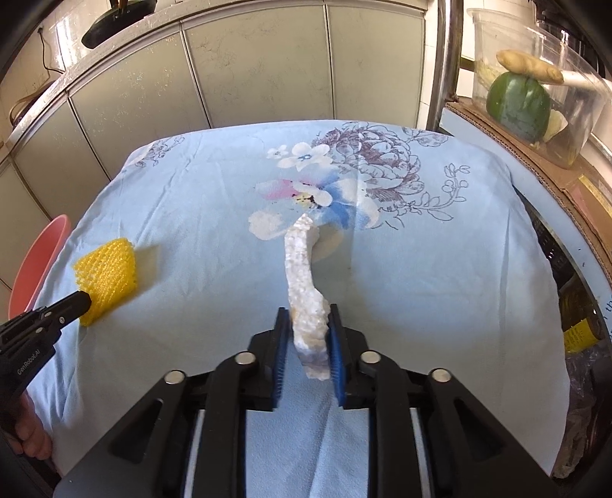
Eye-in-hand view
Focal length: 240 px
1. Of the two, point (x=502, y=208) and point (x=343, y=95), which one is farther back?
point (x=343, y=95)
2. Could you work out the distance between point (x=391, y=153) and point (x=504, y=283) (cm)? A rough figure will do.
16
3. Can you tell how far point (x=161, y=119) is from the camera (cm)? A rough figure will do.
51
